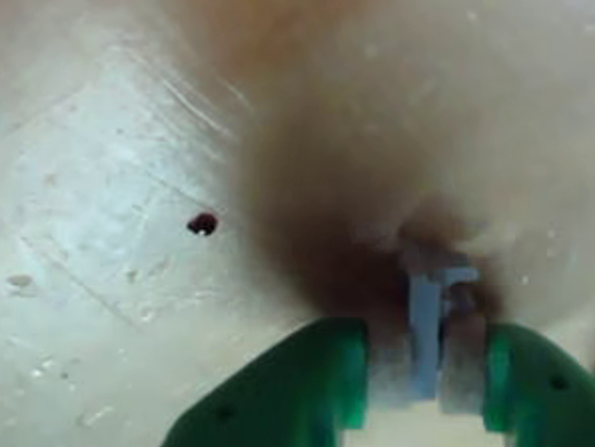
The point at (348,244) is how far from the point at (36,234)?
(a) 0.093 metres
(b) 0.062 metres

(b)

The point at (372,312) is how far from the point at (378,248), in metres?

0.015 metres

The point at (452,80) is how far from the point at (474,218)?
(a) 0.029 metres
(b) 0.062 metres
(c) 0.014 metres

(a)

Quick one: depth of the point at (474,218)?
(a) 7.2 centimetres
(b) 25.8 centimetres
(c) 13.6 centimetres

(c)

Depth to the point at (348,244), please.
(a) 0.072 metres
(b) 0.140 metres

(b)

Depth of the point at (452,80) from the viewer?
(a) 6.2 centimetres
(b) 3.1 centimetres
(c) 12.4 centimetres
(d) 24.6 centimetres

(c)

